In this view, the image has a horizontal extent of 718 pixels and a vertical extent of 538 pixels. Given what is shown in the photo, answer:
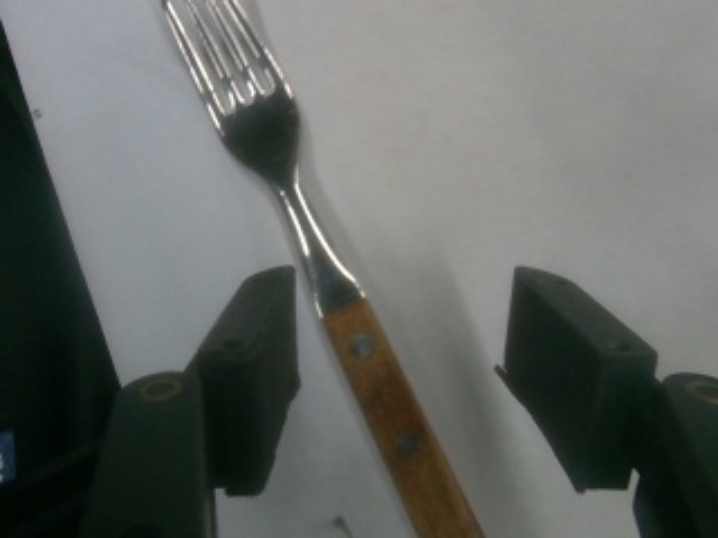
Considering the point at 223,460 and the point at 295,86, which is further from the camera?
the point at 295,86

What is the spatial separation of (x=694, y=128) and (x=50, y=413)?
22.2 cm

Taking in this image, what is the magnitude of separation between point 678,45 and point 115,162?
0.168m

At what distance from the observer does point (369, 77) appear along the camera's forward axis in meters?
0.144

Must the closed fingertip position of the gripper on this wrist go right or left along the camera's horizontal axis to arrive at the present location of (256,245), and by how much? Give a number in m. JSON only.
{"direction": "left", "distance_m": 0.038}

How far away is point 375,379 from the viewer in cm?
12.5

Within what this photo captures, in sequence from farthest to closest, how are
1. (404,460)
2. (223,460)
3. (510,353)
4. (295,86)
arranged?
(295,86) > (404,460) > (510,353) > (223,460)

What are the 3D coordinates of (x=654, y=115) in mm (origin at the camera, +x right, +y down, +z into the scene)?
(84, -44, 138)

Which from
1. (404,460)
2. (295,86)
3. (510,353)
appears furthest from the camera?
(295,86)

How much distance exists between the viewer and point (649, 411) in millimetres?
68

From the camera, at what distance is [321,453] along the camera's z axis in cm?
13.7

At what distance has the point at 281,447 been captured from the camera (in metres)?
0.138

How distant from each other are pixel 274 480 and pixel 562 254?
0.103 m

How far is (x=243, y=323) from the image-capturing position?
3.16 inches

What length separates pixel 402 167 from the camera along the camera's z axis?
141 millimetres

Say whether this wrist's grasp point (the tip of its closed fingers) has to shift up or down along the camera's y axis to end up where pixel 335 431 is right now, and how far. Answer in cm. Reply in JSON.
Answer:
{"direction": "down", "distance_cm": 3.9}

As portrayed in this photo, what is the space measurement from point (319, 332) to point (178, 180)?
0.202 feet

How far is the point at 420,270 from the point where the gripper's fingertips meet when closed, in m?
0.029

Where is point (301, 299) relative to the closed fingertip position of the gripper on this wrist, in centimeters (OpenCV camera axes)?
(-2.5, 0.2, 2.9)

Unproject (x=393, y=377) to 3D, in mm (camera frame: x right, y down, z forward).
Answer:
(9, 28, 125)

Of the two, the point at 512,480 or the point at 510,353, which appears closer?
the point at 510,353

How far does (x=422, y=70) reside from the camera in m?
0.143

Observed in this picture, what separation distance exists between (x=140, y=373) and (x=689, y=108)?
0.175 metres

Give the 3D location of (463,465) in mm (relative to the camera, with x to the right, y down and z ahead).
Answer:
(29, 54, 135)

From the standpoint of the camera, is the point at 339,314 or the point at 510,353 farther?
the point at 339,314

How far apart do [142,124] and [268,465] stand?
11.3cm

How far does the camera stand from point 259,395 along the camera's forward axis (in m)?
0.073
